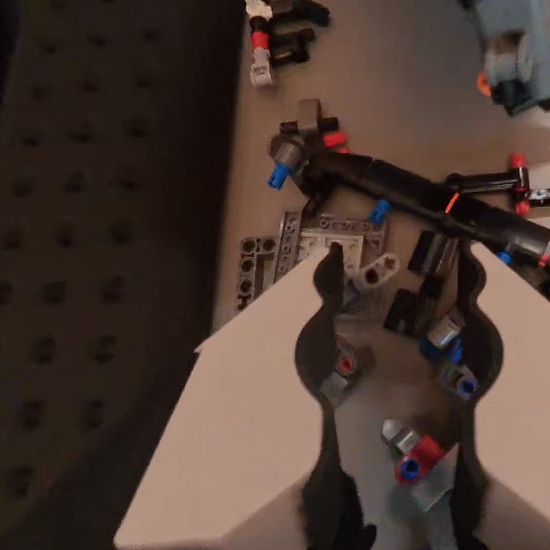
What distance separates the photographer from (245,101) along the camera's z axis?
0.763 ft

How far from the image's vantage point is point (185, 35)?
22.7 cm

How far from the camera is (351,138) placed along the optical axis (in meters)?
0.21

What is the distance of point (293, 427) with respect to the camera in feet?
0.26

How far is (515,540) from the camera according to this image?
62 millimetres

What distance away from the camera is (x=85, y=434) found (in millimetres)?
189

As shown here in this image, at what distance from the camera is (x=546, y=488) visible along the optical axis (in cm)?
6.0
